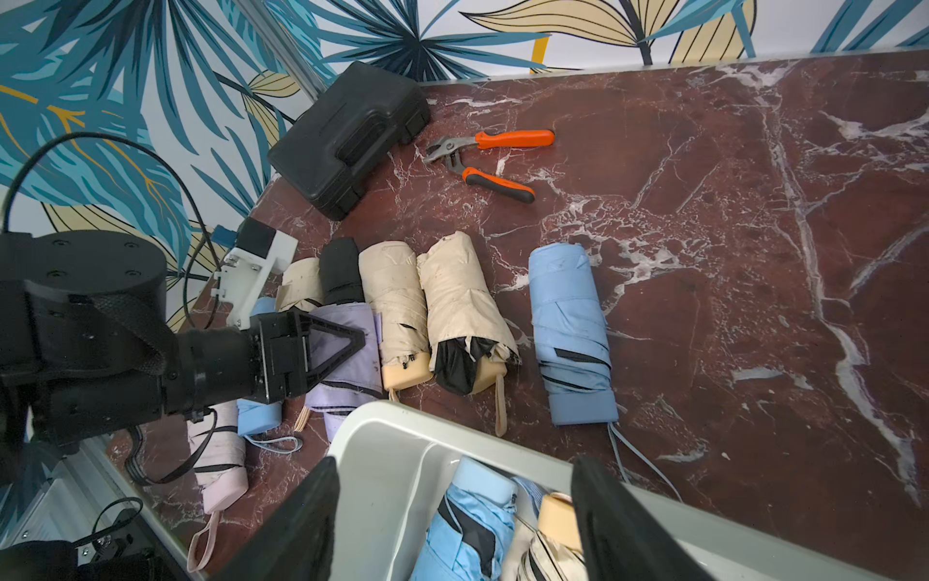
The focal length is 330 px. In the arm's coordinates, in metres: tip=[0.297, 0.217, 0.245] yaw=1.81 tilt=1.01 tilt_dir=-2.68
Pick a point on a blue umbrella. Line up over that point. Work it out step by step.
Blue umbrella: at (468, 528)
Spot straight below the gripper: (512, 477)
Offset right in the picture ≈ -0.054 m
Offset up in the picture ≈ -0.031 m
Picture right, in the arm's axes = (cos(yaw), sin(yaw)) = (cos(1.81), sin(1.81)) = (-0.237, 0.972)
Picture up, in the arm's axes = (-sin(yaw), cos(yaw)) = (-0.972, -0.237)
Move = offset right * picture right + offset up * picture up = -0.054 * (-0.237, 0.972) + (-0.031) * (-0.972, -0.237) = (0.043, -0.045) m
Goal = tip + move = (0.297, 0.217) + (0.043, -0.045) = (0.340, 0.172) m
Distance to move = sqrt(0.043^2 + (-0.045)^2) = 0.062 m
Lined up to begin with (within 0.02 m)? 0.062 >= 0.02, so no
